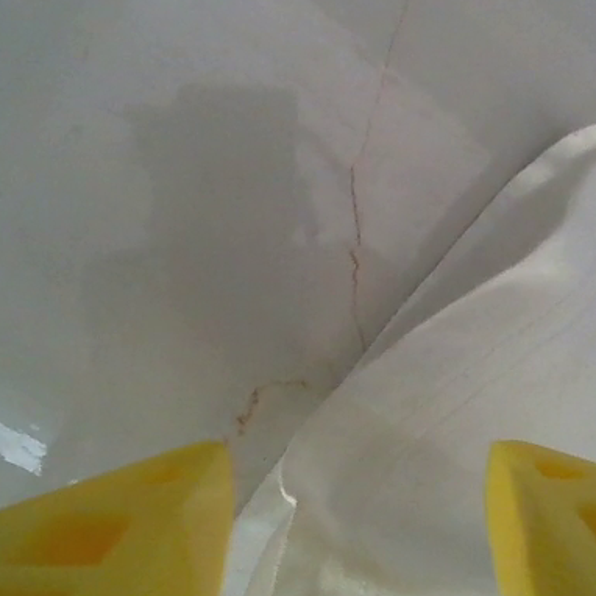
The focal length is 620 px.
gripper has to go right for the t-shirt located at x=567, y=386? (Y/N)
Y

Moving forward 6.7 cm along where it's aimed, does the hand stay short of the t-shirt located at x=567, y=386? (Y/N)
N

